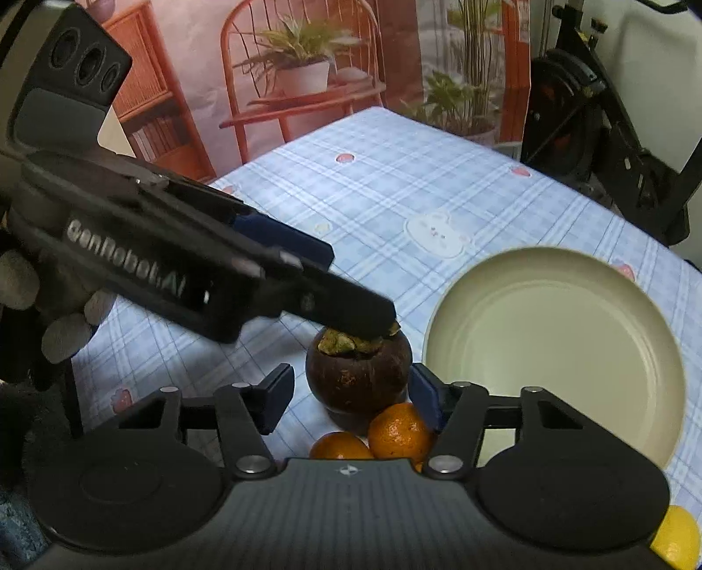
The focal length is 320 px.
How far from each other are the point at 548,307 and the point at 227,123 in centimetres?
85.7

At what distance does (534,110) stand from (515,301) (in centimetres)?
110.3

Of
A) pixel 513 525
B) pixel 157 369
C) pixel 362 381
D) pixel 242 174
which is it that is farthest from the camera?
pixel 242 174

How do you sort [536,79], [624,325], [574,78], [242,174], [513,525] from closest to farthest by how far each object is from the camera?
[513,525] < [624,325] < [242,174] < [574,78] < [536,79]

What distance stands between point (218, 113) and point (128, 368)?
739 millimetres

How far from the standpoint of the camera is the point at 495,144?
0.96m

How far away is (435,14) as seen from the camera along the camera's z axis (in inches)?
24.47

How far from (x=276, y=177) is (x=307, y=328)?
0.24 metres

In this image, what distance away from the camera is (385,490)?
4.9 centimetres

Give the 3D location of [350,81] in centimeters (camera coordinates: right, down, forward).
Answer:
(0.9, -55.2, 74.7)

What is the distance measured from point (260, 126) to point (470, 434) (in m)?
0.91

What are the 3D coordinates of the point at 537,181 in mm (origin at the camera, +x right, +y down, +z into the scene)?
(222, -125, 321)

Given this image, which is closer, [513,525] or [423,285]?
[513,525]

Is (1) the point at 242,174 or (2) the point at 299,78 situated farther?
(2) the point at 299,78

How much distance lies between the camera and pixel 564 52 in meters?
0.65

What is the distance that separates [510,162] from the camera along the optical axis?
35.5 centimetres

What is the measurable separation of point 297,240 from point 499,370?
0.477ft

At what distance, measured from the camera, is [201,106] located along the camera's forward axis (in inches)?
27.42

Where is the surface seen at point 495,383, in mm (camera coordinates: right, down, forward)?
(91, 58, 182)

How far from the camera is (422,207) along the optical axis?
0.31 m

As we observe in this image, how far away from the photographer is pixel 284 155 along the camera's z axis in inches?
17.22

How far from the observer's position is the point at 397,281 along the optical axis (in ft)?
0.83

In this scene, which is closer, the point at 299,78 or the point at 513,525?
the point at 513,525
